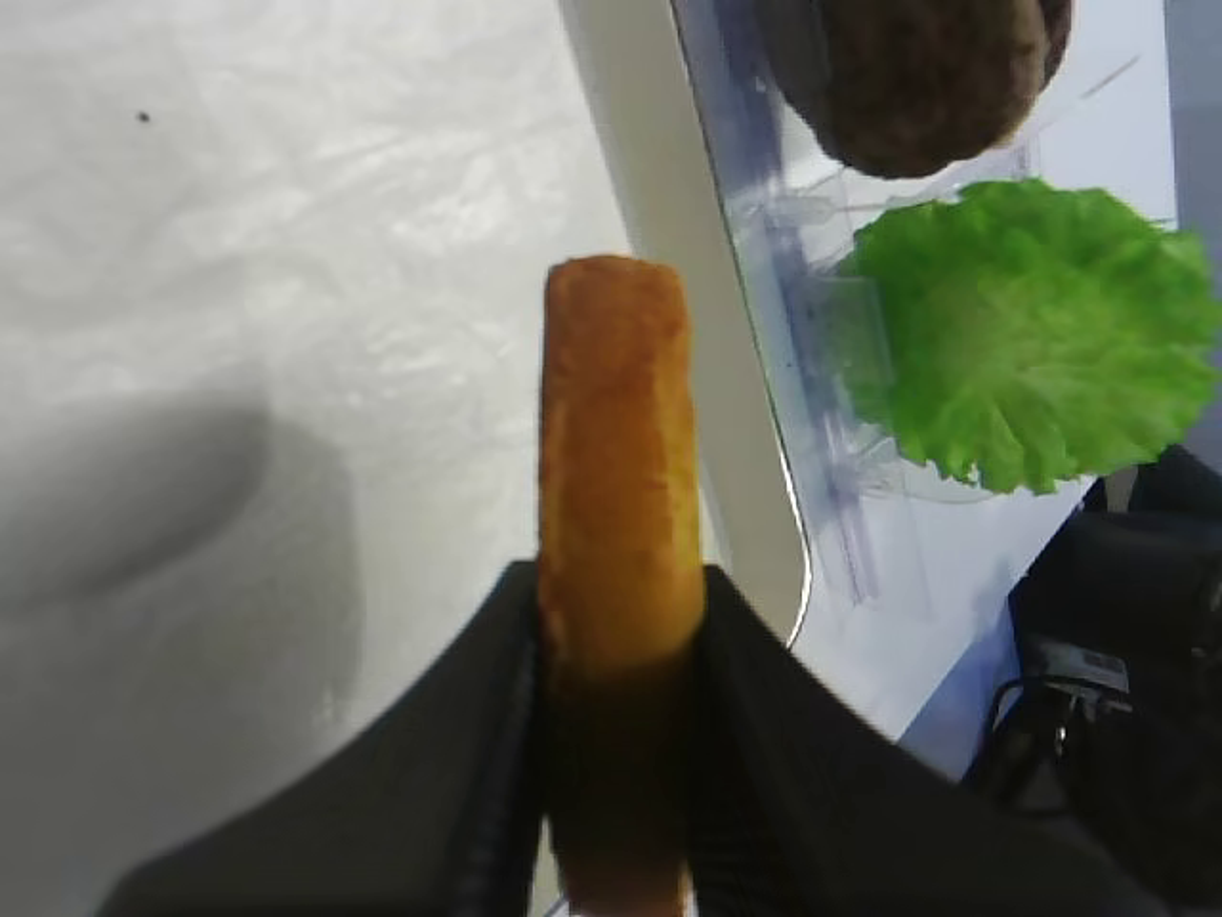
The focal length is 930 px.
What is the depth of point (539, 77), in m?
0.24
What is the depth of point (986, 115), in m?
0.24
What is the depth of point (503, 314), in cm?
23.5
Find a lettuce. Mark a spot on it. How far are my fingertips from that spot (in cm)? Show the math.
Where the fingertips would meet: at (621, 630), depth ≈ 12.1 cm
Lettuce: at (1054, 323), depth ≈ 28.9 cm
Forward = object depth − fingertip depth = 28.9 − 12.1 = 16.8 cm
Right of the fingertips ≈ 13.4 cm
Down from the fingertips ≈ -5.6 cm
Distance = √(forward² + right² + down²) = √(16.8² + 13.4² + (-5.6)²) = 22.2 cm
